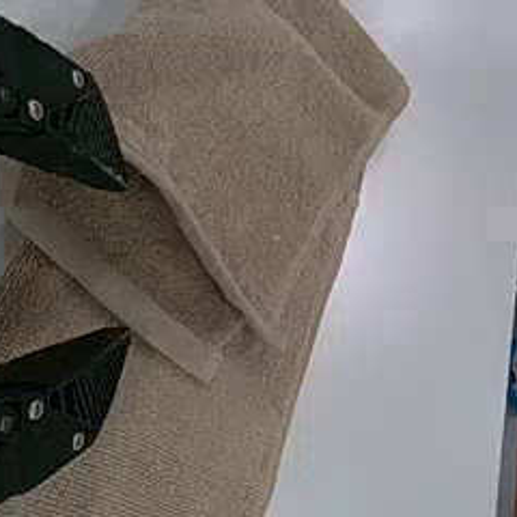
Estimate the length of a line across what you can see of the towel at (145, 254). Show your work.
True size ≈ 17.4 cm
Opposite edges: (8, 207), (320, 314)
Apparent size = √((320 − 8)² + (314 − 207)²) = 330 px
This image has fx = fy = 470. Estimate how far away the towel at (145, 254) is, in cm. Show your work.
Distance from the camera = focal length × true size ÷ apparent size = 470 × 17.4 ÷ 330 = 24.8 cm
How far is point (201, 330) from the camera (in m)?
0.235
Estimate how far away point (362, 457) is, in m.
0.305
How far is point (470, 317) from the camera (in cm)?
41.0
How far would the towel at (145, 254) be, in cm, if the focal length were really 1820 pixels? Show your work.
Distance from the camera = focal length × true size ÷ apparent size = 1820 × 17.4 ÷ 330 = 96.0 cm
